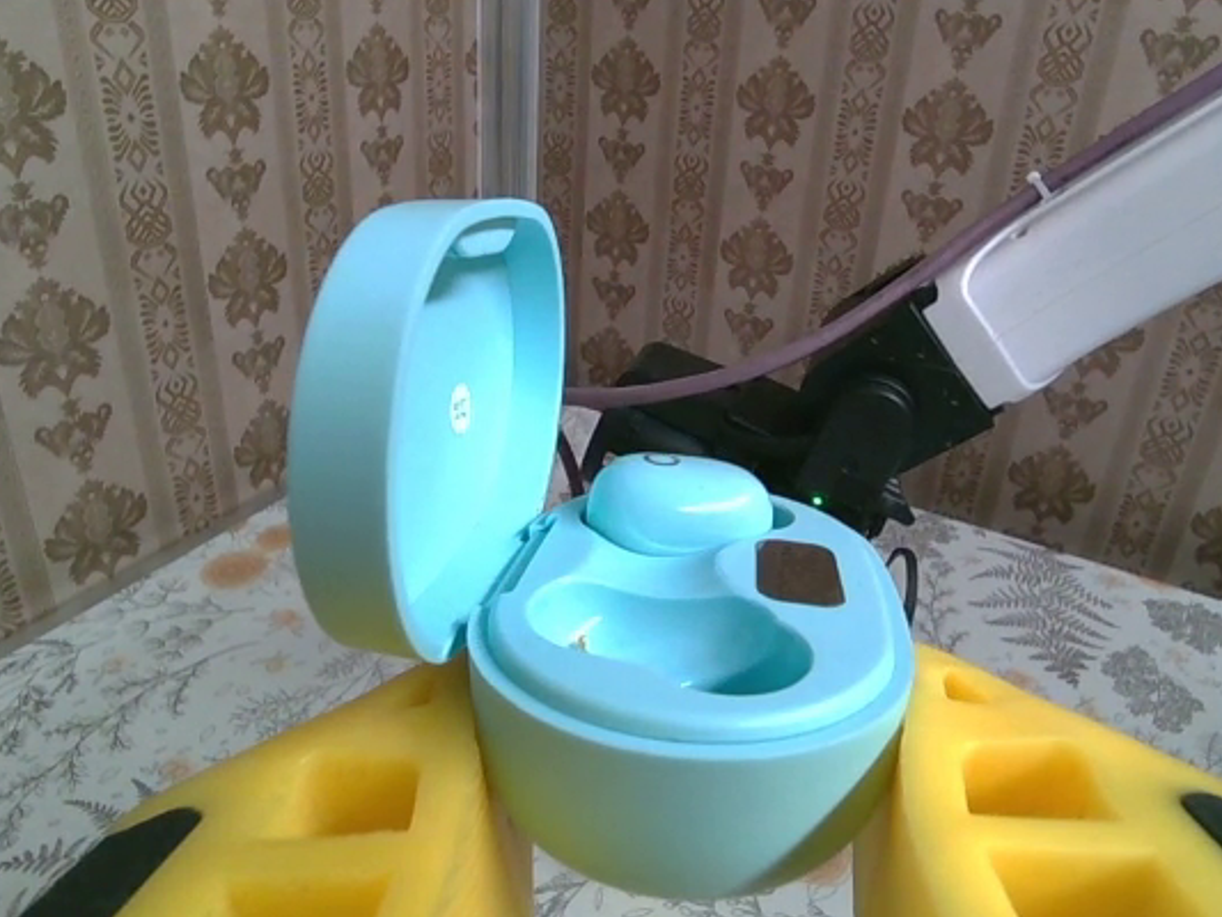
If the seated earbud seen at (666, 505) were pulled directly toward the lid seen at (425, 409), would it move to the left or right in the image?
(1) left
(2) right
1
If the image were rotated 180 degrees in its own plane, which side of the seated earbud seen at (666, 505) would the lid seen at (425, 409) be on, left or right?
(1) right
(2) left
1
